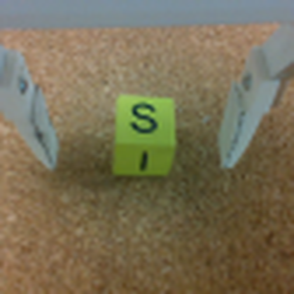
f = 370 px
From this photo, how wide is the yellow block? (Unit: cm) Best guess: 3.1 centimetres.
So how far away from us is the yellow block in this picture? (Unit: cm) Roughly 20.1 centimetres.
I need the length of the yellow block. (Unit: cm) Somewhere around 4.5 centimetres.
